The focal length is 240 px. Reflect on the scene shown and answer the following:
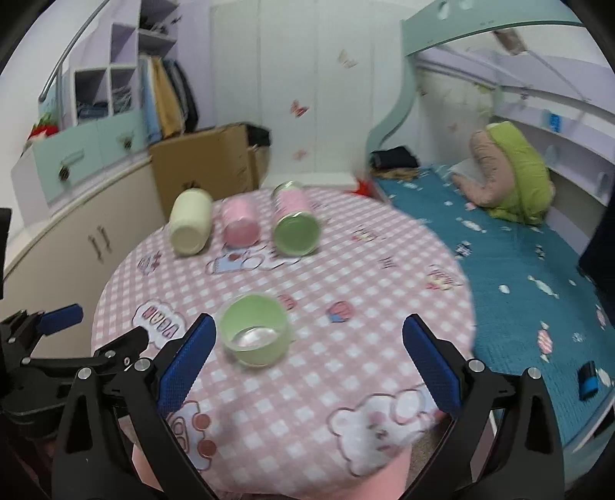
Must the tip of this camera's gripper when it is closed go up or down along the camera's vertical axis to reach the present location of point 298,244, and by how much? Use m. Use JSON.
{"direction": "up", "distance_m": 0.045}

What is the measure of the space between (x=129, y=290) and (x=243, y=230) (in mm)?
207

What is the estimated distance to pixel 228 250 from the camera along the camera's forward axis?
14.23 inches

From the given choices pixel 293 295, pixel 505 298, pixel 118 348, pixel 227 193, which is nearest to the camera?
pixel 118 348

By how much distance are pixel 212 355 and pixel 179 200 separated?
0.277m

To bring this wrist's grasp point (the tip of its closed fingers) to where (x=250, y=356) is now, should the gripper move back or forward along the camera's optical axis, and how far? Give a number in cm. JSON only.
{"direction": "forward", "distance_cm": 5.4}

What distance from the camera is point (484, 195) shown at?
3.522 feet

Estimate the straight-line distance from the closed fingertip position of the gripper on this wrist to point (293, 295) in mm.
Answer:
151

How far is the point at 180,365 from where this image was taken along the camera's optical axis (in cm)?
7.3

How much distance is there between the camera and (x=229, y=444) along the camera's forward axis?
134 millimetres

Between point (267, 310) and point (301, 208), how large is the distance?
0.154m

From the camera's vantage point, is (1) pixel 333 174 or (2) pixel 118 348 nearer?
(2) pixel 118 348

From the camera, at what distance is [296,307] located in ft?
0.861

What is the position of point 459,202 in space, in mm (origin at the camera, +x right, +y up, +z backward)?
(913, 288, -1199)

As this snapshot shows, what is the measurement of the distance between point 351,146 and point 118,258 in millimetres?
1630

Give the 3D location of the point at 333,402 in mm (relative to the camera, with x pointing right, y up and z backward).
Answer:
(21, -127, -168)

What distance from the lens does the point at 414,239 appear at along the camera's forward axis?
14.46 inches

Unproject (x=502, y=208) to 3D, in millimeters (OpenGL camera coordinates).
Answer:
(1127, 242, -1019)

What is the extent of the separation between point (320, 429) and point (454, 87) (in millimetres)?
2116

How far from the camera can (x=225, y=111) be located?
56.86 inches

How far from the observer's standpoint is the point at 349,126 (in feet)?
5.033

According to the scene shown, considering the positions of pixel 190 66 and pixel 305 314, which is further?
pixel 190 66

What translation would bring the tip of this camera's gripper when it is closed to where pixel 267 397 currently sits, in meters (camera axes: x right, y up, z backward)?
(-0.035, -0.090, -0.045)

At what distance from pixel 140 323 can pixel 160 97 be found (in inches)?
52.41

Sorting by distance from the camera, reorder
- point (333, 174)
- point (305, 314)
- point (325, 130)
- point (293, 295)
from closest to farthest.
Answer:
1. point (305, 314)
2. point (293, 295)
3. point (325, 130)
4. point (333, 174)

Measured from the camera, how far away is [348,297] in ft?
0.891

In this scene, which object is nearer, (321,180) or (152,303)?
(152,303)
